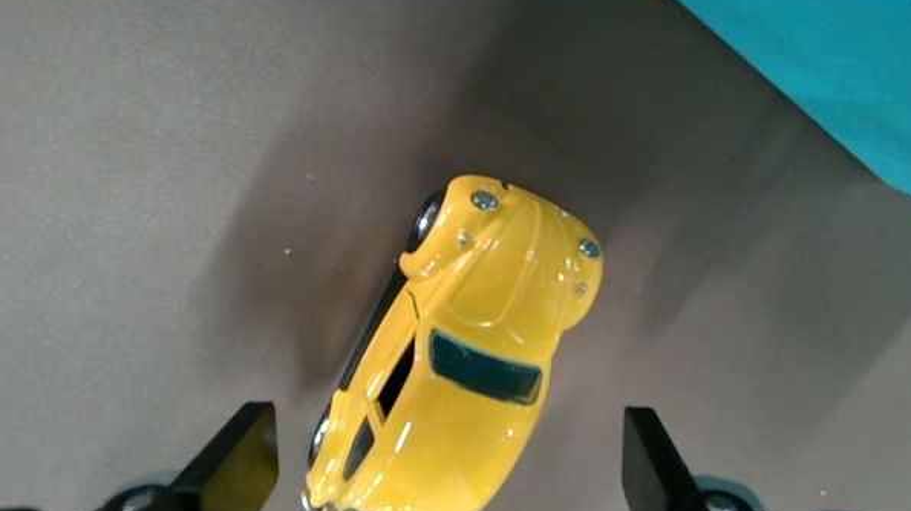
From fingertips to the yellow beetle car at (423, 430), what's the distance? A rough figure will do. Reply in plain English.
Right now, the yellow beetle car at (423, 430) is 3 cm from the gripper tips.
